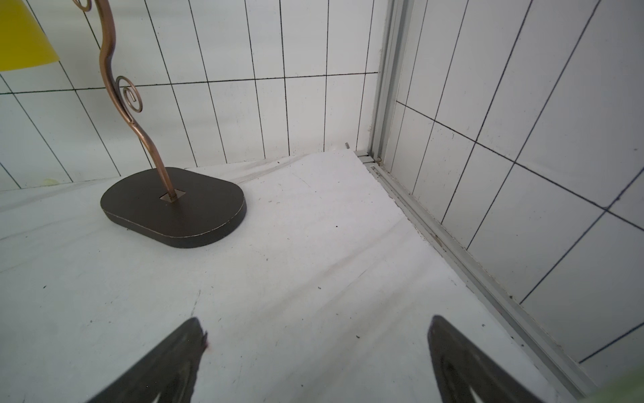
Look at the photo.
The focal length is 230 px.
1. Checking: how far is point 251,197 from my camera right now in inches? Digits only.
13.9
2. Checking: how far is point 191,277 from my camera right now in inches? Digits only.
9.4
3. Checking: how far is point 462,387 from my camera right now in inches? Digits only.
3.0
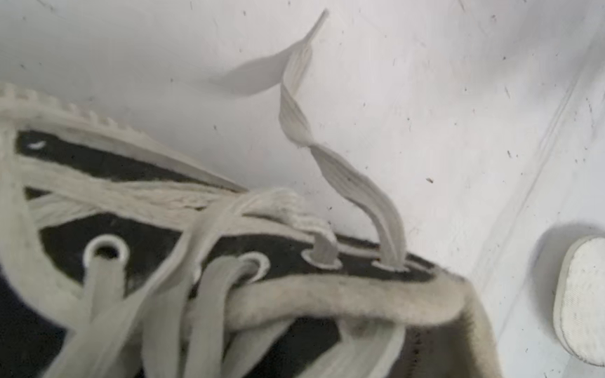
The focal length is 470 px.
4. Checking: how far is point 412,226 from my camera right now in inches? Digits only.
9.1
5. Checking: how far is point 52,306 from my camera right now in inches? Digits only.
3.3
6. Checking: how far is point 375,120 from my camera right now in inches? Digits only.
8.3
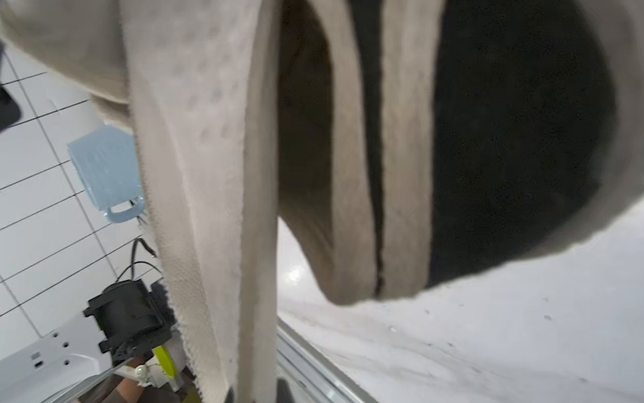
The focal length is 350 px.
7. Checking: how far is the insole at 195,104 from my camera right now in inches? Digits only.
2.7
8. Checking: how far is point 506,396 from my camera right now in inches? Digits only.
6.8
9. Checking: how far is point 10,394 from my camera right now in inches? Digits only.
11.1
